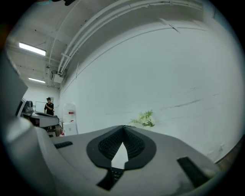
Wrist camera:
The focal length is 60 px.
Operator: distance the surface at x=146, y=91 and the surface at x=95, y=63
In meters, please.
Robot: Approximately 1.162 m.
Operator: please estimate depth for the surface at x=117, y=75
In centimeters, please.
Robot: 71.5 cm.
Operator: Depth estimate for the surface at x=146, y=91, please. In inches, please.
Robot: I'd say 20.8 in.
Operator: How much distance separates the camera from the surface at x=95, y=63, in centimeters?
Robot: Depth: 105.4 cm.
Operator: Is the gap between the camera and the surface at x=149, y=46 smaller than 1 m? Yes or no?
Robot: Yes.
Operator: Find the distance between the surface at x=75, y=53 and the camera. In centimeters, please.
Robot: Approximately 203.9 cm.
